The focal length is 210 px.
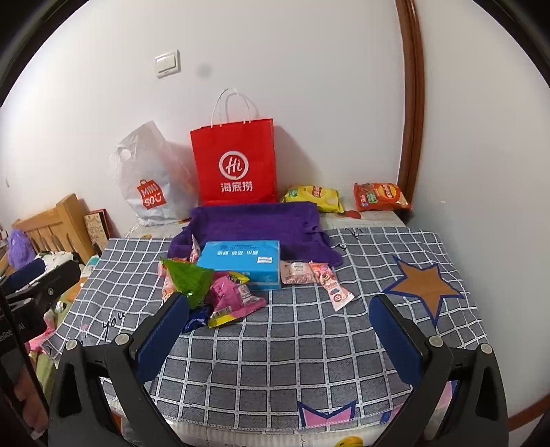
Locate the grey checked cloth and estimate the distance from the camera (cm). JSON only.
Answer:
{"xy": [292, 351], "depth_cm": 27.6}

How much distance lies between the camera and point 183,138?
1.982 ft

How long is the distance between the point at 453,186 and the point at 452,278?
10.41 inches

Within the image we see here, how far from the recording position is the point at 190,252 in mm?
453

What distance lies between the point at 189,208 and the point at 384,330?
0.642m

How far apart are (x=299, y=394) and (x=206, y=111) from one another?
730 mm

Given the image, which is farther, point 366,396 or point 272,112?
point 272,112

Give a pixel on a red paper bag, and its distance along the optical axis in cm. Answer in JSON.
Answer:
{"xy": [235, 165], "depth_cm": 56.1}

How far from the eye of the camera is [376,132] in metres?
0.604

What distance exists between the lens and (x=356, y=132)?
607mm

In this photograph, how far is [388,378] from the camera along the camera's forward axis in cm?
21.9

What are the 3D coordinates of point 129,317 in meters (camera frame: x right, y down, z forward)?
(-0.292, 0.163, 0.318)

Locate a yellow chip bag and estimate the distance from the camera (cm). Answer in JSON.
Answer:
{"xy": [315, 197], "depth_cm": 63.1}

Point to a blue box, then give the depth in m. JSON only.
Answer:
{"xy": [242, 261], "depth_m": 0.372}

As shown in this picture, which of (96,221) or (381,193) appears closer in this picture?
(381,193)

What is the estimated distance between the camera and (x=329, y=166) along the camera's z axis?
67.4 cm

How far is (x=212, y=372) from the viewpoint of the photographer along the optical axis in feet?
0.814

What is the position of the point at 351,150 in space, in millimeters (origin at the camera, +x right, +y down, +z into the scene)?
(244, -278, 644)

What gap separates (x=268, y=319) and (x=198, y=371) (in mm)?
145

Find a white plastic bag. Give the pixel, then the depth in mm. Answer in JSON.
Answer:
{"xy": [151, 186], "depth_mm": 539}

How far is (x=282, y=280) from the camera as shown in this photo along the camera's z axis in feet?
1.265

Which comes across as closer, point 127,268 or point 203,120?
point 127,268

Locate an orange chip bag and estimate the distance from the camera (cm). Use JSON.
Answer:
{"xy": [382, 197], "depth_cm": 62.7}
